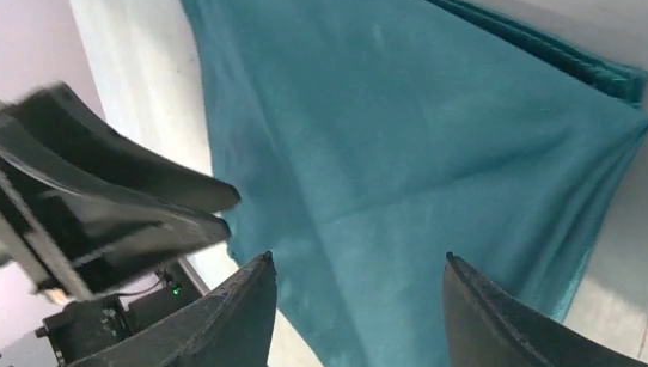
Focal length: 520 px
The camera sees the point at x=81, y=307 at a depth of 544 mm.
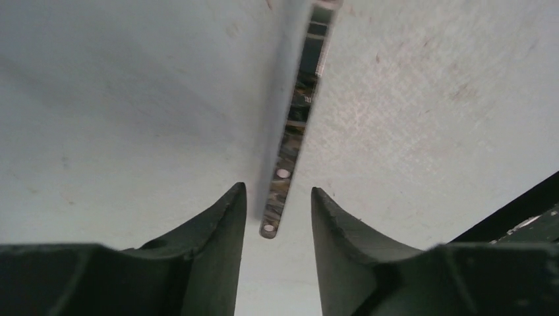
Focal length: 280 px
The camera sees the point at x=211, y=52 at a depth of 144 mm.
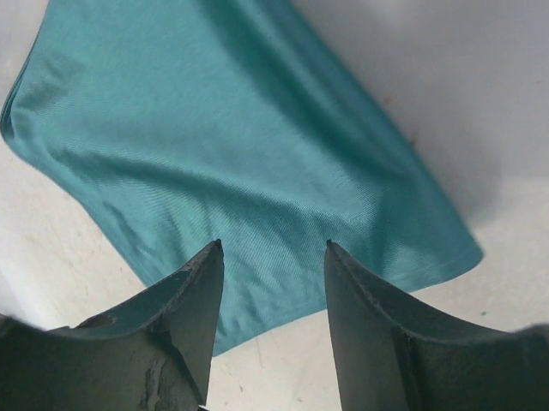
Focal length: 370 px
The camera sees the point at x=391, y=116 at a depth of 153 mm.
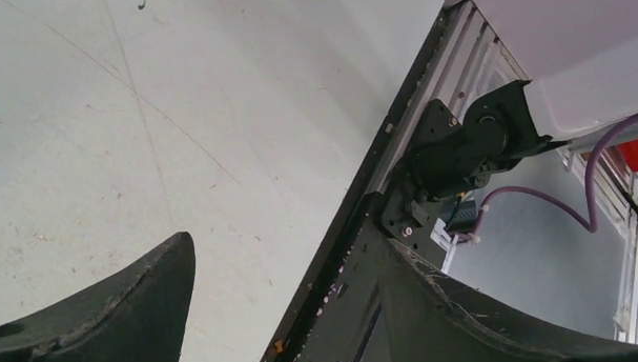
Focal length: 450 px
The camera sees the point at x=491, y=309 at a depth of 88 mm.
